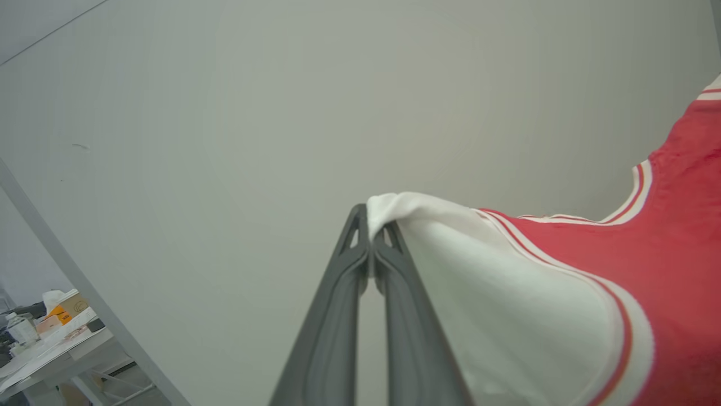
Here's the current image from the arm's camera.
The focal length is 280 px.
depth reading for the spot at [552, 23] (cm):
38.8
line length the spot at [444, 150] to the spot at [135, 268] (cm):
49.1
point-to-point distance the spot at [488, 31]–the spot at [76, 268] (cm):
68.1
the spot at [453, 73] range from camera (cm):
37.8
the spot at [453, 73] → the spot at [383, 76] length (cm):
9.8
